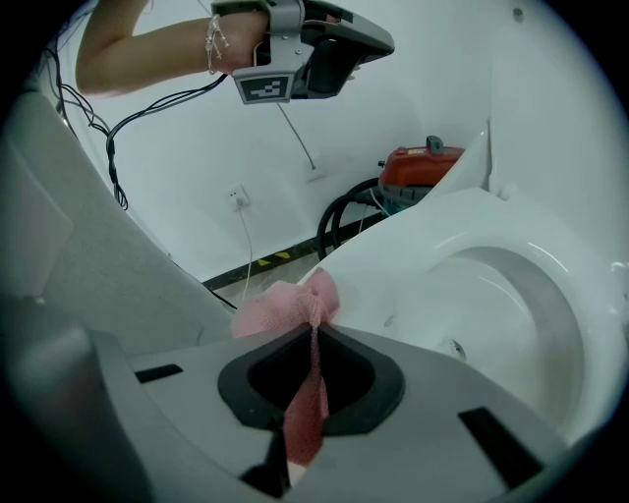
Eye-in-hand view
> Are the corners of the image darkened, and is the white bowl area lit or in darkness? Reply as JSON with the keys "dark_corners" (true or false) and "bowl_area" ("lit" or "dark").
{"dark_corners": true, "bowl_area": "lit"}
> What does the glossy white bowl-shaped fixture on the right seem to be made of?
Glazed ceramic or porcelain
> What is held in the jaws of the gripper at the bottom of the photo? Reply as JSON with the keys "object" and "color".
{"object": "cloth", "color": "pink"}
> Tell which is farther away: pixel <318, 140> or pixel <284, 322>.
pixel <318, 140>
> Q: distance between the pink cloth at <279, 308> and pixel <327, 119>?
25.9 in
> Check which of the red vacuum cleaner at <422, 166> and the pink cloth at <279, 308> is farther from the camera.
the red vacuum cleaner
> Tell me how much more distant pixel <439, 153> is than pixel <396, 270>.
6.3 in
